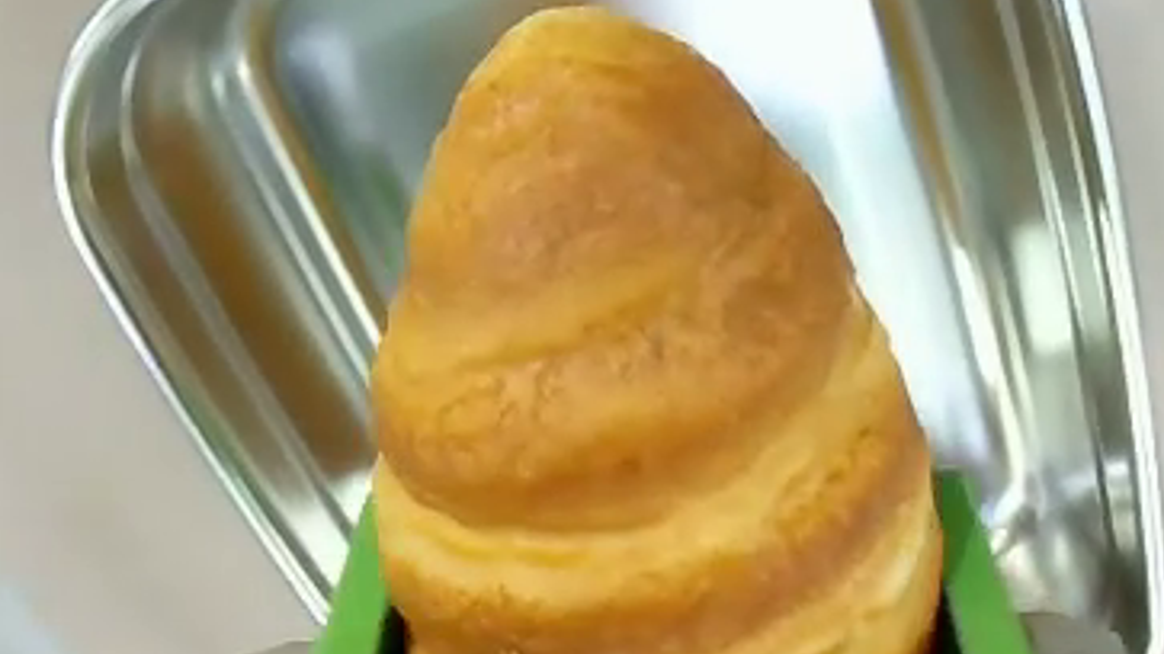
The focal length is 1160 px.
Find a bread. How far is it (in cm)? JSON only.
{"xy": [658, 533], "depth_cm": 10.0}
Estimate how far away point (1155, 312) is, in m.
0.212
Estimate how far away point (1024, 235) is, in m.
0.196
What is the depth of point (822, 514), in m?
0.102
